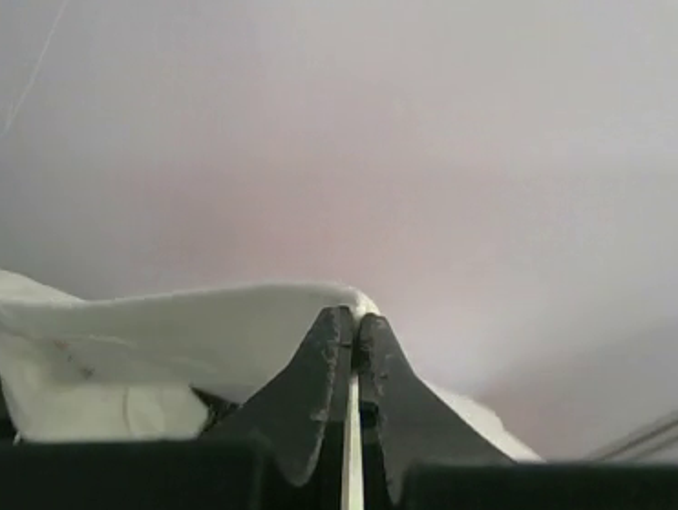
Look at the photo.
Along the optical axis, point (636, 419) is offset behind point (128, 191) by 0.425 m.
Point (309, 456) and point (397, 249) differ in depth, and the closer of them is point (309, 456).
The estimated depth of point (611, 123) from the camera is 0.610 m.
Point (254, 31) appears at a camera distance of 0.520 m.
